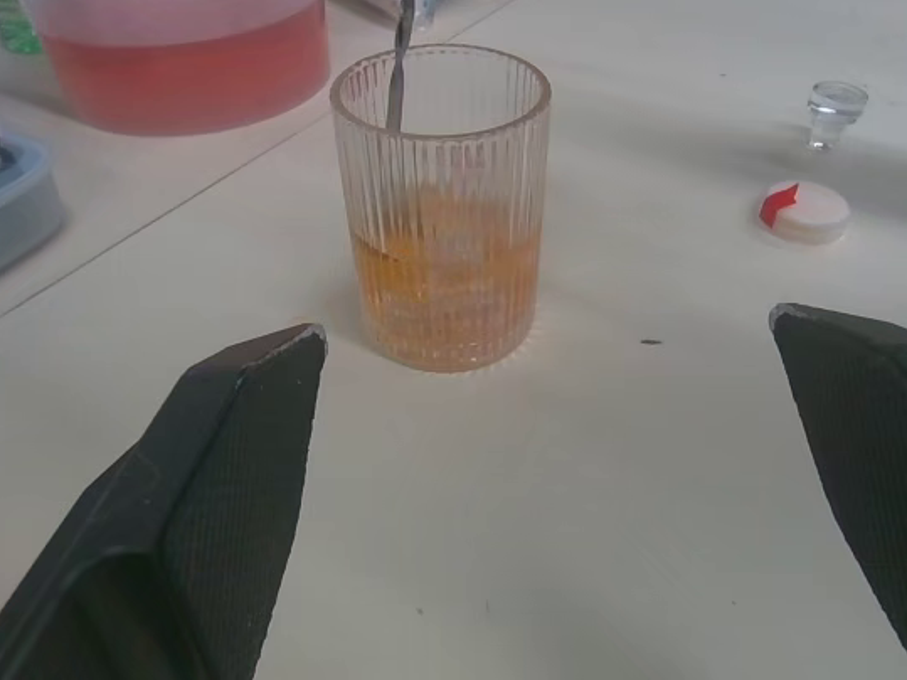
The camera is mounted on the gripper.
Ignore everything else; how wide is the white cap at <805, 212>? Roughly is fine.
4 cm
